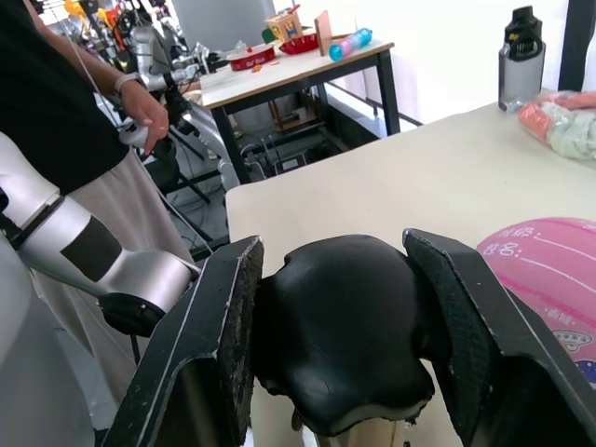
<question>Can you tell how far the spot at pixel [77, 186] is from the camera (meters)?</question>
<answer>0.743 m</answer>
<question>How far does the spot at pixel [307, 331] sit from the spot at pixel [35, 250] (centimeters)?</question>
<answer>33.0 cm</answer>
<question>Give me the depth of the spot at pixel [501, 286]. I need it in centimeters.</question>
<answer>6.6 cm</answer>
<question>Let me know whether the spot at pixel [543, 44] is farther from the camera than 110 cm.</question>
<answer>Nope</answer>
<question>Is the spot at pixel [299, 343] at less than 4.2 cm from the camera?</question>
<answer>Nope</answer>
